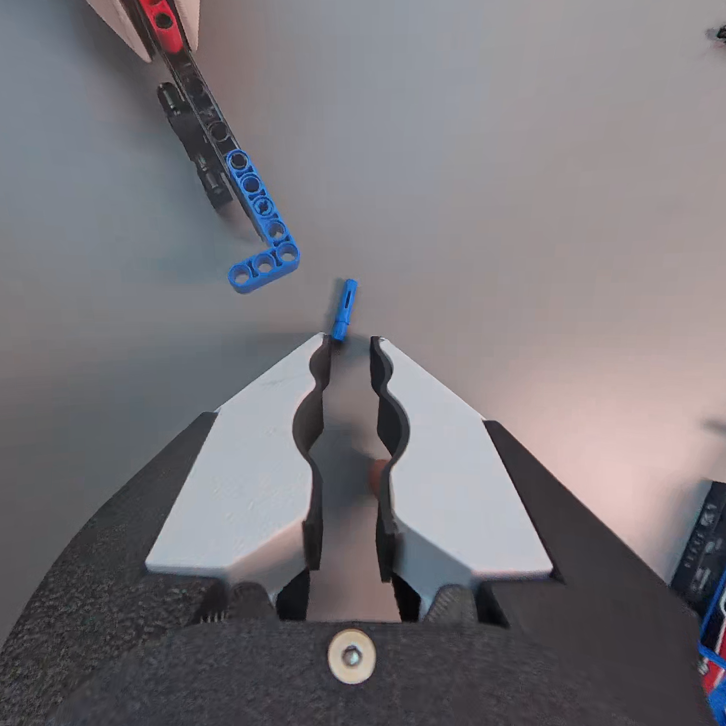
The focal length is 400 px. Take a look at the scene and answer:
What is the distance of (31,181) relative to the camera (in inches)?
5.73

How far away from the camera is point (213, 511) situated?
7.1 cm

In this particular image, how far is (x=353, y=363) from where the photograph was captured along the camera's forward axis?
15.6 centimetres

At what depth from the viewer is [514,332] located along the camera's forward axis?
16.6 cm

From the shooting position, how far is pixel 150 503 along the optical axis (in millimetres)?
72

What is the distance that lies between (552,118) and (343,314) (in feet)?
0.409

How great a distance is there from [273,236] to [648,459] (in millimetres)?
173

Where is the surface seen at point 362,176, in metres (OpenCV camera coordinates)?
(0.000, -0.074, 0.163)

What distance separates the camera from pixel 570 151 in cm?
17.5

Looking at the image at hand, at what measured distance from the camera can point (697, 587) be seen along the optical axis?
15.8 centimetres

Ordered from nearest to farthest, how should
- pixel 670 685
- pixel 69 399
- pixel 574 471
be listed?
pixel 670 685 → pixel 69 399 → pixel 574 471

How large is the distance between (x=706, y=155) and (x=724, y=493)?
0.146 meters

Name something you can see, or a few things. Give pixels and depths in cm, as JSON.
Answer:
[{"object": "loose blue pin", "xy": [344, 309], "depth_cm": 15.2}]

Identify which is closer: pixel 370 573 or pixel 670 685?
pixel 670 685

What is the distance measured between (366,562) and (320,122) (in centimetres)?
17.3

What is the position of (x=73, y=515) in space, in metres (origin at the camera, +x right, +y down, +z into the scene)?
(-0.103, 0.054, 0.138)

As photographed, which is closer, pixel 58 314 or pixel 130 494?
pixel 130 494

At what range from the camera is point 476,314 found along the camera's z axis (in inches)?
6.46
